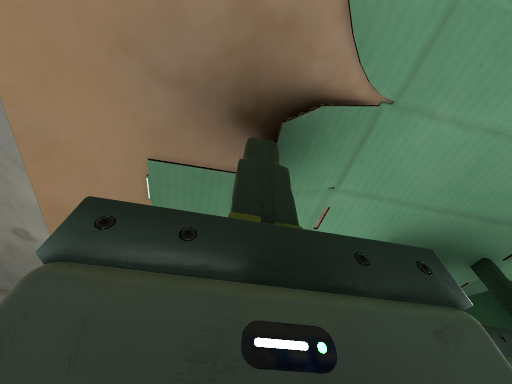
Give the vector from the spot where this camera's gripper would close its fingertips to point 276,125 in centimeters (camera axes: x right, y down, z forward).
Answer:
(1.3, -2.3, 1.9)

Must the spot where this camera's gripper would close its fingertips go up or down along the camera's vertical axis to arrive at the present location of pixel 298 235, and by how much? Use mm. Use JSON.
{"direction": "down", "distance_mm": 40}

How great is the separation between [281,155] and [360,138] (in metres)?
0.067

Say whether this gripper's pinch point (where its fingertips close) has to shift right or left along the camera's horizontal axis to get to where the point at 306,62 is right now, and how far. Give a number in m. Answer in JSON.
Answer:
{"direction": "right", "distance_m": 0.030}

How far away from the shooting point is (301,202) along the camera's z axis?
0.213 metres

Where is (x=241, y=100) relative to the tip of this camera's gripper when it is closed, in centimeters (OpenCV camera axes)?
(-1.3, -3.8, 0.8)

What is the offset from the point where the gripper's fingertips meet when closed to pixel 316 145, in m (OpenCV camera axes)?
(0.040, -0.006, 0.007)

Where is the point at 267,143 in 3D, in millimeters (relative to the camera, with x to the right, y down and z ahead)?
(7, -30, 140)

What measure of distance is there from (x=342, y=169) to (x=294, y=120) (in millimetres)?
75

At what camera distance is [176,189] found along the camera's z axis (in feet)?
0.676

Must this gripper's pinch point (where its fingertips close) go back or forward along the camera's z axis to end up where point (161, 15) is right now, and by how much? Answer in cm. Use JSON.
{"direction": "back", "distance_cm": 2.1}

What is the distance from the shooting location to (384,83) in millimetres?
147

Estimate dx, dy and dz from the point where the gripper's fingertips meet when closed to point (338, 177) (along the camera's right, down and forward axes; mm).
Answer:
(68, 14, 42)

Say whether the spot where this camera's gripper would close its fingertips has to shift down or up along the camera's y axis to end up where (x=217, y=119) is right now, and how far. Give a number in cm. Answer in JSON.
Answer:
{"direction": "up", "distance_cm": 2.7}

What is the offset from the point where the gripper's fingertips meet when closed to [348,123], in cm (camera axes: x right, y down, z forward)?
(6.1, -2.1, 0.4)

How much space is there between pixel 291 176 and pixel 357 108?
0.207 feet

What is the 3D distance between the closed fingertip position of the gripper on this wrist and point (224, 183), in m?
0.062

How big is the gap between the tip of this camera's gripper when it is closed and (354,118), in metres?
0.069

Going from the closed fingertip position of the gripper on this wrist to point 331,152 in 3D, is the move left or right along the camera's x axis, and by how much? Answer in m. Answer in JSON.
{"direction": "right", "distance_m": 0.054}

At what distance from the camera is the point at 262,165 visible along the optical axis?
0.119 metres
